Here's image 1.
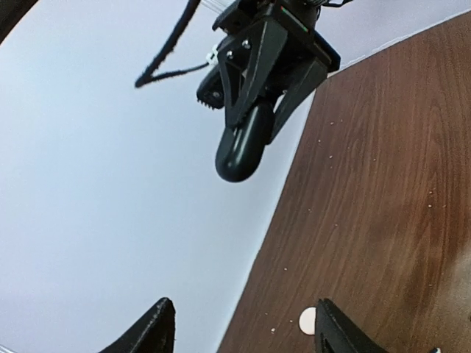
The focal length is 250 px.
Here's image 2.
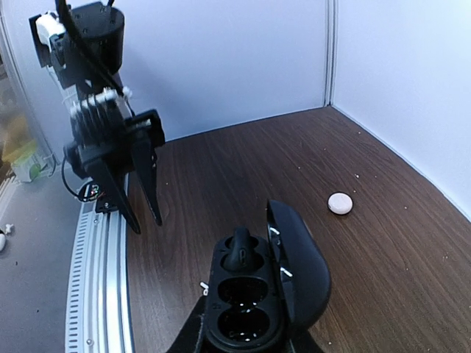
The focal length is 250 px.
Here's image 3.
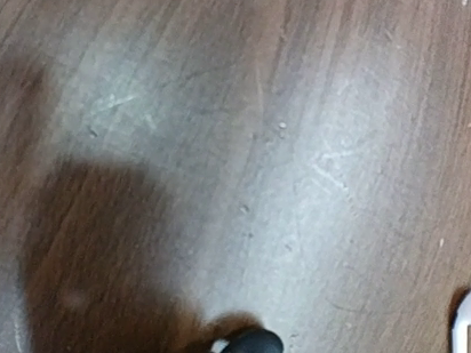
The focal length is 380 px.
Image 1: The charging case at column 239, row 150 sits 15.9 centimetres from the camera.
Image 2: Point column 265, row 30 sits 67.5 centimetres from the camera.
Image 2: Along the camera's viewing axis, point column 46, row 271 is 38.3 centimetres out.
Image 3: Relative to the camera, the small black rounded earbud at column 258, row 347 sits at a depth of 10.1 centimetres.
